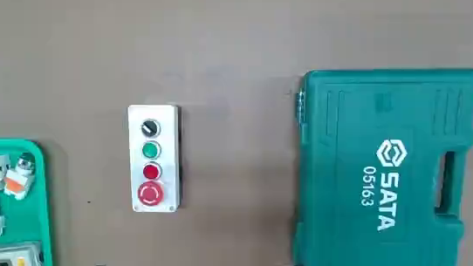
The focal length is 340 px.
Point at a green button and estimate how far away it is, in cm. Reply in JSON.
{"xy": [151, 149], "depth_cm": 51.5}
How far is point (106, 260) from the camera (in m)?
0.633
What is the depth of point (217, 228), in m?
0.612
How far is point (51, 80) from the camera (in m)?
0.579
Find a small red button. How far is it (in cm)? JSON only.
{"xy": [151, 171], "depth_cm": 52.0}
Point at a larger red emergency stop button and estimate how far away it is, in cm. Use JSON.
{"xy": [151, 193], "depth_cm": 52.2}
